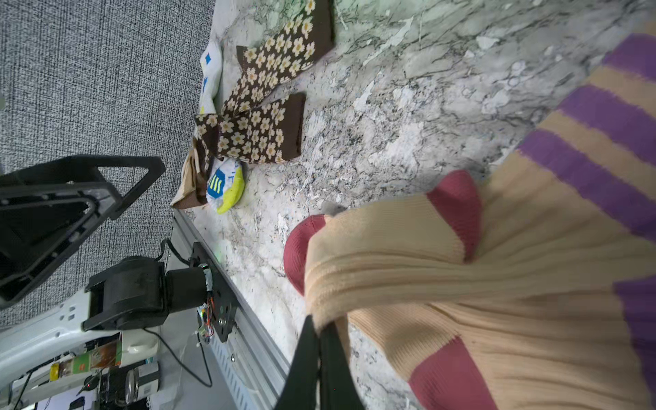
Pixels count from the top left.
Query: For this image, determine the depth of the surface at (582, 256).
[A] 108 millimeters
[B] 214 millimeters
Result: [A] 108 millimeters
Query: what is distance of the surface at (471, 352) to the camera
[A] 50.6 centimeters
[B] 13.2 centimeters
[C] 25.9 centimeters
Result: [B] 13.2 centimeters
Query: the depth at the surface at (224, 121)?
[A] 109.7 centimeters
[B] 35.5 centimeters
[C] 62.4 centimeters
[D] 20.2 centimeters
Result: [B] 35.5 centimeters
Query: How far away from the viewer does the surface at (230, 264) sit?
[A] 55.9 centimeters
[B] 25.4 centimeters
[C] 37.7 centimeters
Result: [C] 37.7 centimeters
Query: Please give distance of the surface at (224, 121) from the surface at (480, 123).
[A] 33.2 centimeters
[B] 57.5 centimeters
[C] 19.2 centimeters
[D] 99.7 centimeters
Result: [A] 33.2 centimeters
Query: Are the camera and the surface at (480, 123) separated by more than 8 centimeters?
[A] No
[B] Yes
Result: [B] Yes
